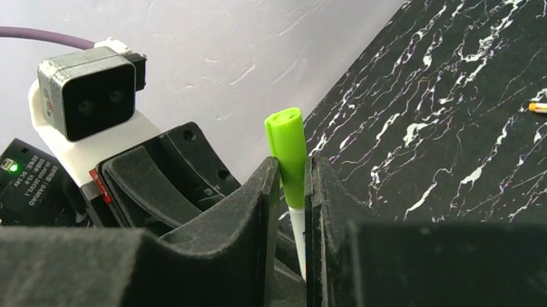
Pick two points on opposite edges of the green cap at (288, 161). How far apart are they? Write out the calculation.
Physical size ~ 3.7 cm
Edges: (282, 111), (295, 208)
Size in pixels = sqrt((295 - 282)**2 + (208 - 111)**2) = 98 px
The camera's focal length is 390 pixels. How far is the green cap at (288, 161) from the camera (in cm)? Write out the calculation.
Distance = focal length * physical size / size in pixels = 390 * 3.7 / 98 = 14.7 cm
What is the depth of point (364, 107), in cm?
67.0
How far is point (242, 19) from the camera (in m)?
0.702
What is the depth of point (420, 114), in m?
0.568
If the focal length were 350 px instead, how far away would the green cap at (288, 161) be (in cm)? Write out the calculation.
Distance = focal length * physical size / size in pixels = 350 * 3.7 / 98 = 13.2 cm
